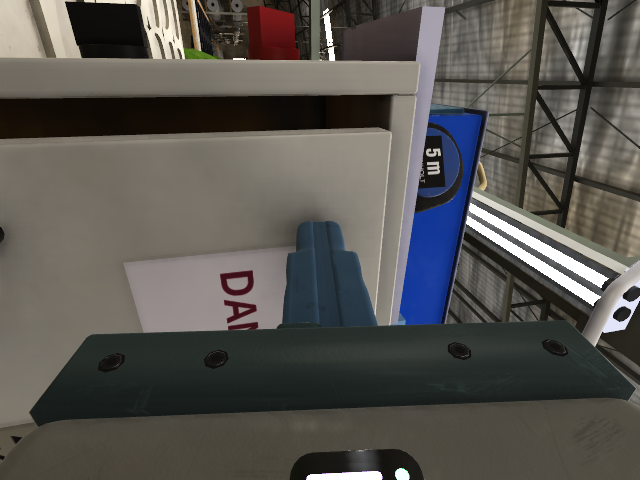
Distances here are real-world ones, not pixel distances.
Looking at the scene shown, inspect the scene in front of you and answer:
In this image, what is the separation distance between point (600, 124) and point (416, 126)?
15.953 feet

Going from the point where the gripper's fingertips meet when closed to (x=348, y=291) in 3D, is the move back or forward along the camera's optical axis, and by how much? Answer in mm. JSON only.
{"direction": "back", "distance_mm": 55}

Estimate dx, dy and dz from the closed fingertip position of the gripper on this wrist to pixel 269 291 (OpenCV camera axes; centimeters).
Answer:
(-2.7, 2.8, 1.8)

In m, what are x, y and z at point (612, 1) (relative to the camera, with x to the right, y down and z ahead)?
(2.897, -2.362, 3.338)

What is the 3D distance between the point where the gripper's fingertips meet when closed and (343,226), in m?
0.018

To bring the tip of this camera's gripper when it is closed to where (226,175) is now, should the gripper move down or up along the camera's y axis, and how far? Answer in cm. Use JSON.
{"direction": "up", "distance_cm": 2.9}

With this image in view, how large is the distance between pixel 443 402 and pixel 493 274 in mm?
7187

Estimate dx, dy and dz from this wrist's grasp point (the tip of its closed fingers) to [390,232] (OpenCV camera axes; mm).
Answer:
(43, -4, 41)

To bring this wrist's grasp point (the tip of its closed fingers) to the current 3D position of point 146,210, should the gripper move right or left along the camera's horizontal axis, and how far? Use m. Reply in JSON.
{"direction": "left", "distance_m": 0.077}

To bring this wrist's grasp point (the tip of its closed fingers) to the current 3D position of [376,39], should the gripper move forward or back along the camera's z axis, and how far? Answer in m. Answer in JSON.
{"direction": "forward", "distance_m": 0.053}

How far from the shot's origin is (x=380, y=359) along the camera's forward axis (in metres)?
0.069

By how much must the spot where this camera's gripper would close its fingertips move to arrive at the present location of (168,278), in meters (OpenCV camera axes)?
(-0.074, 0.019, 0.002)

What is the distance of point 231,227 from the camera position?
0.162 meters

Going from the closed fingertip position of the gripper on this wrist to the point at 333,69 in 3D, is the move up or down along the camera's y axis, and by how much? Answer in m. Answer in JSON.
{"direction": "up", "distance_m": 0.080}

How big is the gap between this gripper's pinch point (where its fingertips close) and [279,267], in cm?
2.8

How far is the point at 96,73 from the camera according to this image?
0.459ft

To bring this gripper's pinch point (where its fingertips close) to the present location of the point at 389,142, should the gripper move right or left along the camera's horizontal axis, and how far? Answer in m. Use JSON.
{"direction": "right", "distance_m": 0.034}

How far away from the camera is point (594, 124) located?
382.0cm

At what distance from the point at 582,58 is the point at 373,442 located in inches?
202.93

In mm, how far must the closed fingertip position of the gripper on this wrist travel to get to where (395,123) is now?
74
